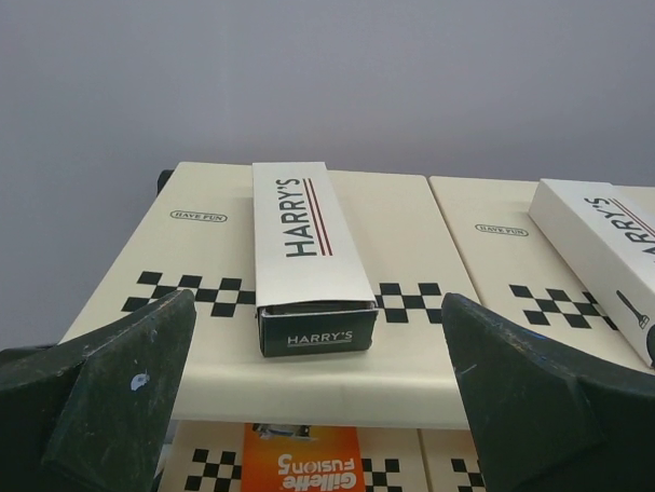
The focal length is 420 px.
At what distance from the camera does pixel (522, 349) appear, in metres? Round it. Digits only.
0.09

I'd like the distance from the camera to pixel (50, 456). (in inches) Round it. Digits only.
3

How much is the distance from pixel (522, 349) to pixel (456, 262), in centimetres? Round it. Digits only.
20

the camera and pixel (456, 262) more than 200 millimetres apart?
Yes.

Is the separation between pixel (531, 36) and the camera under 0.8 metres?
Yes.

